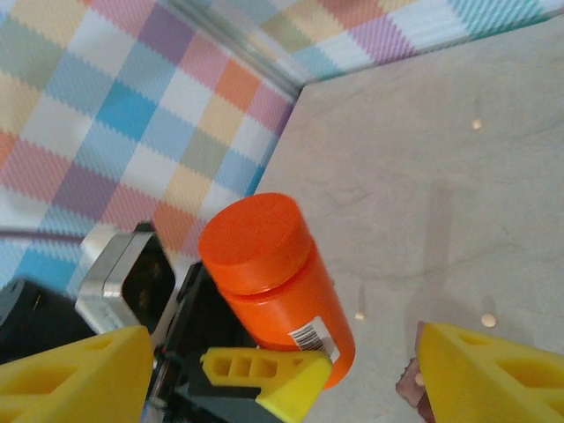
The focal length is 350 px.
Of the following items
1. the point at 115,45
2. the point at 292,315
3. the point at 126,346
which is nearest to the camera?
the point at 126,346

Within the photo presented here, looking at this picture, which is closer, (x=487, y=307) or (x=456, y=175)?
(x=487, y=307)

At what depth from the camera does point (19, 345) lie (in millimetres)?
195

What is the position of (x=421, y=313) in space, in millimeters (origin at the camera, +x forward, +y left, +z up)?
(366, -153, -107)

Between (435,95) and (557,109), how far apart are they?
0.16m

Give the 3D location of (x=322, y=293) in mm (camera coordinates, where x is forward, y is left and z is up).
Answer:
(165, -22, -38)

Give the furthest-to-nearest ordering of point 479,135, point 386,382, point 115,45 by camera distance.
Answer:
point 115,45 → point 479,135 → point 386,382

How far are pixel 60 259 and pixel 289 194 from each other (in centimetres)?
44.8

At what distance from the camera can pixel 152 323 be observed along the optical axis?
0.577 ft

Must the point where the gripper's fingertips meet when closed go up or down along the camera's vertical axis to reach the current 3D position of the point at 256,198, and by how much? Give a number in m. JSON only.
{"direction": "up", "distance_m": 0.042}

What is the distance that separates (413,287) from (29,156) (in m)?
0.65

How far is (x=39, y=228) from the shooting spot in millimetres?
621

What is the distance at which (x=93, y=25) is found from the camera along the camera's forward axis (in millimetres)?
619

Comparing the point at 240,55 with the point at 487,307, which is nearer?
the point at 487,307

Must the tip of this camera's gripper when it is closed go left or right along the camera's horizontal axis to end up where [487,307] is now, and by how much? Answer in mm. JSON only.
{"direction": "right", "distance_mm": 194}

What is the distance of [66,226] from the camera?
2.110 ft

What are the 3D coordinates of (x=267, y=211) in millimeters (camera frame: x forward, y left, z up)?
(159, 5, 0)

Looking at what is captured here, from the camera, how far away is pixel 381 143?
0.52 metres

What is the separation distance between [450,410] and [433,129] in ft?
1.45

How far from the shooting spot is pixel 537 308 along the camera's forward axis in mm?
290

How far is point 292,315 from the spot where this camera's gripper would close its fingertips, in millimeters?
65

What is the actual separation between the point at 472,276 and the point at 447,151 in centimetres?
16.3

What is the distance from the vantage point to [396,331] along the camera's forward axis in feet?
1.24

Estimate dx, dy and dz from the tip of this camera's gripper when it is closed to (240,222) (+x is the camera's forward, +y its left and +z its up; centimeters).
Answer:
(6.7, 1.9, 3.1)

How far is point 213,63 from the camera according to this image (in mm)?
742

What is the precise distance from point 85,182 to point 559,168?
27.85 inches

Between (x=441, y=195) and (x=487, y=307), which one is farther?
(x=441, y=195)
